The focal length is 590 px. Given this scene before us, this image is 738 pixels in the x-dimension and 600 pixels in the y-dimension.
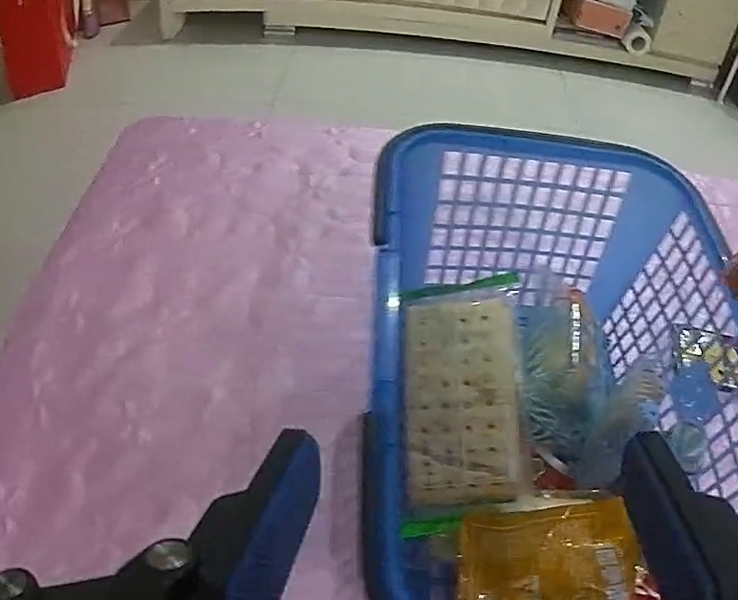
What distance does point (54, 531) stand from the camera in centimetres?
27.0

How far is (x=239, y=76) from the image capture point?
138.6 cm

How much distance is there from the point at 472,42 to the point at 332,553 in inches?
62.78

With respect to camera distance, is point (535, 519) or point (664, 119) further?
point (664, 119)

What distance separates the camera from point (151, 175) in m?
0.458

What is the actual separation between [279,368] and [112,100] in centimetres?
125.3

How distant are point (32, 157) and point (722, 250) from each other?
1.351m

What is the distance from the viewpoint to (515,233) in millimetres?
343

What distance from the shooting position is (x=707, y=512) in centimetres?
7.8

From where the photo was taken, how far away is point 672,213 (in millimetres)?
297

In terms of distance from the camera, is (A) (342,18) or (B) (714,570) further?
(A) (342,18)

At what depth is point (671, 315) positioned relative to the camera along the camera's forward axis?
29.5 centimetres

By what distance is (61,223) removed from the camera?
103.6 centimetres

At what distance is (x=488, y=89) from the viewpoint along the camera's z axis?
1.412m

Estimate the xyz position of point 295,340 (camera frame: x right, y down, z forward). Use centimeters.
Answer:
(-4.6, 2.5, 36.4)

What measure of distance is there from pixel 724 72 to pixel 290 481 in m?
1.924

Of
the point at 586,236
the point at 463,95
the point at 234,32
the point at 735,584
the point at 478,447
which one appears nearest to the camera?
the point at 735,584

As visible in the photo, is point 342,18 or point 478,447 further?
point 342,18

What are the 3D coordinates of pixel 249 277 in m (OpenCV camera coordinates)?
(-0.082, -0.015, 0.395)

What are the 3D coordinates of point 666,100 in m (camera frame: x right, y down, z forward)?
(0.858, -0.592, 1.489)

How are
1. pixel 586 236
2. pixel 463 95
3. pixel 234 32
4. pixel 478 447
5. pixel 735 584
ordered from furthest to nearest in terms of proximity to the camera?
pixel 234 32
pixel 463 95
pixel 586 236
pixel 478 447
pixel 735 584

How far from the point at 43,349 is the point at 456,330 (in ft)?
0.875

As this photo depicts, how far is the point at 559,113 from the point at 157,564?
147.9cm
